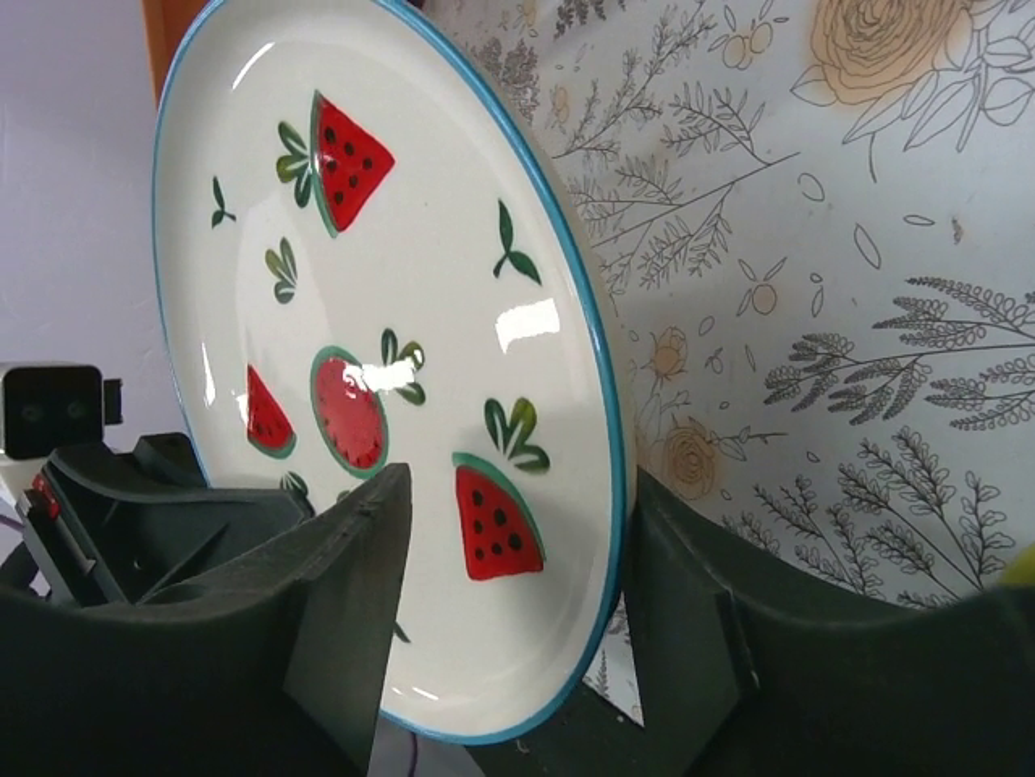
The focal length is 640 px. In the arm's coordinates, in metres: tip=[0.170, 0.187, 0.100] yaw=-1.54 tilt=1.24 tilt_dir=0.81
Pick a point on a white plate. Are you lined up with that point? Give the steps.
White plate: pixel (393, 274)
Going straight down, the gripper lands at: (513, 477)
Gap right in the picture: about -0.032 m
Gap up in the picture: about 0.048 m
Picture right, in the arm's axes = (cos(yaw), sin(yaw)) = (cos(-1.54), sin(-1.54)) = (0.031, -1.000)
Picture up, in the arm's axes = (-sin(yaw), cos(yaw)) = (1.000, 0.031)
Move = gap right * picture right + gap up * picture up = -0.032 * (0.031, -1.000) + 0.048 * (1.000, 0.031) = (0.047, 0.033) m
Target = tip + move = (0.170, 0.187) + (0.047, 0.033) = (0.217, 0.220) m
Distance to move = sqrt(0.047^2 + 0.033^2) = 0.057 m
Lined up (within 0.02 m)? 0.057 >= 0.02, so no
